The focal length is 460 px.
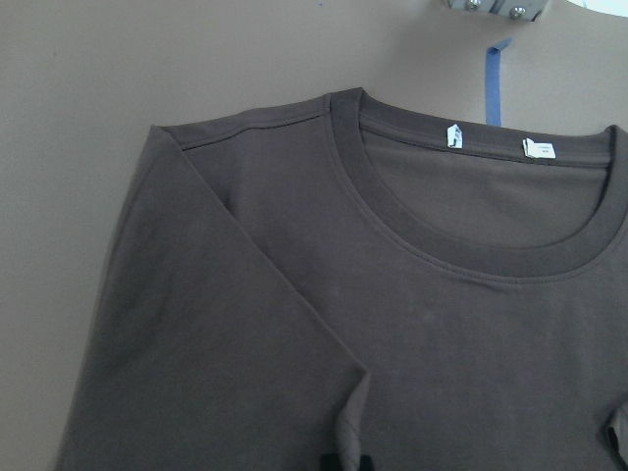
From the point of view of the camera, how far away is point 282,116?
0.280m

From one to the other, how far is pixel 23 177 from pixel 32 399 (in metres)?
0.119

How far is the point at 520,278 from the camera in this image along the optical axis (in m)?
0.256

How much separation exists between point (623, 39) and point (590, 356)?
0.793 feet

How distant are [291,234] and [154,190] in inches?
3.15

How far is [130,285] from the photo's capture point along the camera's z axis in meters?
0.233

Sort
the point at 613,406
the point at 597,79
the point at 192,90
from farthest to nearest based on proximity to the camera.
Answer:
the point at 597,79, the point at 192,90, the point at 613,406

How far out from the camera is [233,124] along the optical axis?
274 mm

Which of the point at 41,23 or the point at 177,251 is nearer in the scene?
the point at 177,251

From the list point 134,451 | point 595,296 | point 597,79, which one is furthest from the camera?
point 597,79

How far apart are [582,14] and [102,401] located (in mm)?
406

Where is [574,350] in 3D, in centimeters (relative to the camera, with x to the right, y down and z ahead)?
(13.9, 6.0, 24.3)

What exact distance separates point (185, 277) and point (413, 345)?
0.123 meters

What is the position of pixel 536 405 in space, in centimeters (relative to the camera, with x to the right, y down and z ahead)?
(11.2, 8.5, 23.0)

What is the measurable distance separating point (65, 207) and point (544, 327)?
0.873 feet

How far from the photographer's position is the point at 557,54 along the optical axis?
321 mm

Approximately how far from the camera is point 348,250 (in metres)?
0.252

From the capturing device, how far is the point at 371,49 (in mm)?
306

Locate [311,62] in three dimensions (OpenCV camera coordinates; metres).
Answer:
(-0.002, -0.115, 0.297)

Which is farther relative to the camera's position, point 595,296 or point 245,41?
point 245,41

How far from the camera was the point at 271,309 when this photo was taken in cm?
23.3

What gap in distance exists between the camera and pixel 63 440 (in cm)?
20.5

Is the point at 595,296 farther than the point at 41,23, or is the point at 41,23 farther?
the point at 41,23
